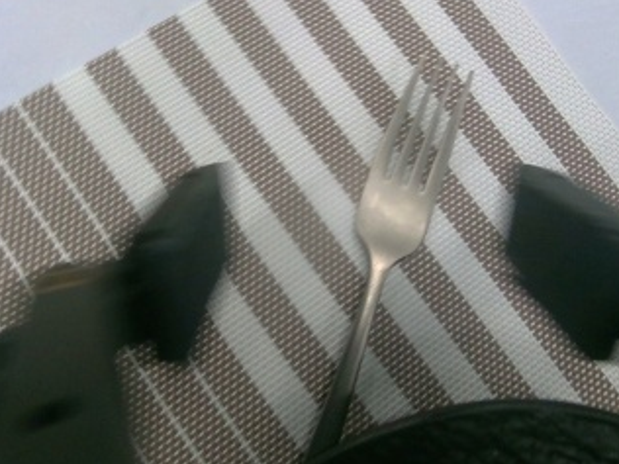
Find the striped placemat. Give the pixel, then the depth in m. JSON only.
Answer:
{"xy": [220, 116], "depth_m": 0.137}

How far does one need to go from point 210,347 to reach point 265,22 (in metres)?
0.106

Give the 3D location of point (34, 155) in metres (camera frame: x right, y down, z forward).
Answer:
(-0.082, -0.023, 0.133)

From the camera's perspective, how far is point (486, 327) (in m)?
0.130

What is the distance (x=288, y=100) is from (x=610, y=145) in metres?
0.113

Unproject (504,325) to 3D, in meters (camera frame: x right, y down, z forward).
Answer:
(0.062, 0.030, 0.131)

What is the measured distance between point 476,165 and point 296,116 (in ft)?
0.202

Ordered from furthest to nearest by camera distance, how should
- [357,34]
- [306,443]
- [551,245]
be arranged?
[357,34] → [306,443] → [551,245]

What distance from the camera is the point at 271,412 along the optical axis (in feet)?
0.408

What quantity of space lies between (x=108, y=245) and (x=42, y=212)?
0.022 metres

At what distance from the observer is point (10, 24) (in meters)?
0.139

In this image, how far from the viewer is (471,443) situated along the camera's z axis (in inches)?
4.13

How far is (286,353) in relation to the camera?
12.7cm

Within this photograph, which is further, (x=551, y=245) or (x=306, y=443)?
(x=306, y=443)

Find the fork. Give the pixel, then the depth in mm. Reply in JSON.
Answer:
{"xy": [386, 233], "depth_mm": 131}

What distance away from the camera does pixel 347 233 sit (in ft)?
0.436

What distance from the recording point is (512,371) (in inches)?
5.05

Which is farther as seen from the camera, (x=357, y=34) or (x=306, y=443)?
(x=357, y=34)

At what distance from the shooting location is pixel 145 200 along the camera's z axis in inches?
5.20
